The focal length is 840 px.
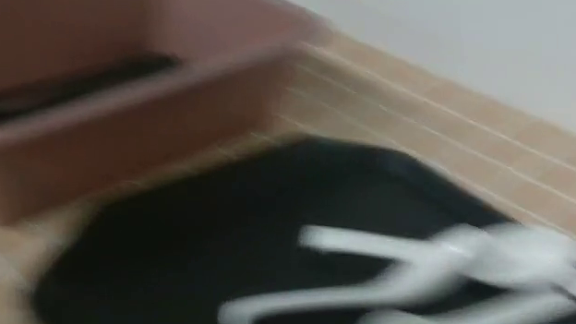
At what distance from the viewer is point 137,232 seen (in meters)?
0.52

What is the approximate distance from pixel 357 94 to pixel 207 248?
0.847 ft

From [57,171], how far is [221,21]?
0.22 meters

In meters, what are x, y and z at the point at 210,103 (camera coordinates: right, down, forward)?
(-0.054, -0.041, 0.584)

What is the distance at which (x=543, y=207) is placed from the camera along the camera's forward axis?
0.59 m

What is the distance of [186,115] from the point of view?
1.885 ft

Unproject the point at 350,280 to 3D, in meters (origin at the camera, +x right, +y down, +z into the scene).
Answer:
(0.038, 0.072, 0.511)

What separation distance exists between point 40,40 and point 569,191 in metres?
0.42

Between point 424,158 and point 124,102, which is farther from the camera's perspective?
point 424,158

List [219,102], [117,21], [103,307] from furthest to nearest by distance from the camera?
[117,21] → [219,102] → [103,307]

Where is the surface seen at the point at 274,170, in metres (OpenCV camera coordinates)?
(-0.009, 0.006, 0.584)

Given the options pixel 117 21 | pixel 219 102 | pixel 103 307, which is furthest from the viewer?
pixel 117 21

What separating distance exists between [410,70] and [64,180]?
1.196ft

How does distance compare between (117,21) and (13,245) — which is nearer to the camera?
(13,245)

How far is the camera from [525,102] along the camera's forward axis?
0.71 metres

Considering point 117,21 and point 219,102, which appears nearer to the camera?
point 219,102

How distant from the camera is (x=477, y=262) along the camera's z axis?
49.5 centimetres

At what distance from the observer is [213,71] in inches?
21.89

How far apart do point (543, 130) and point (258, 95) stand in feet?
0.80

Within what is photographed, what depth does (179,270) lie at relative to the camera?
51.1 centimetres

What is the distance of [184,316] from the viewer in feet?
1.57

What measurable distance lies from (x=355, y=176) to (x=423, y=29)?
8.44 inches

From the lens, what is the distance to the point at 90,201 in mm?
553
